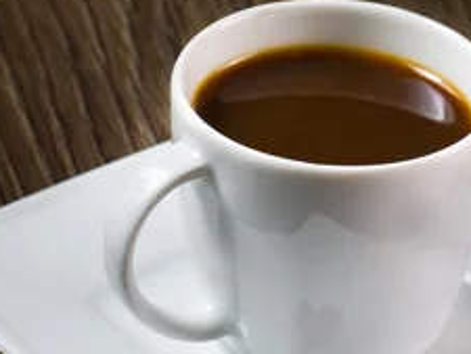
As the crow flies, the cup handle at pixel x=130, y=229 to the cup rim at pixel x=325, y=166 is four centimetres.
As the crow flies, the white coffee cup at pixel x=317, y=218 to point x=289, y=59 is six centimetres.
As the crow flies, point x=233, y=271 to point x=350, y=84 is five centimetres.
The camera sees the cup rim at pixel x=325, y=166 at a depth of fifty-six centimetres.
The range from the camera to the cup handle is fifty-seven centimetres.
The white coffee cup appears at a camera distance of fifty-six centimetres.
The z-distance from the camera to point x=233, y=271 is fifty-eight centimetres.
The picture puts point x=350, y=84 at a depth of sixty centimetres.
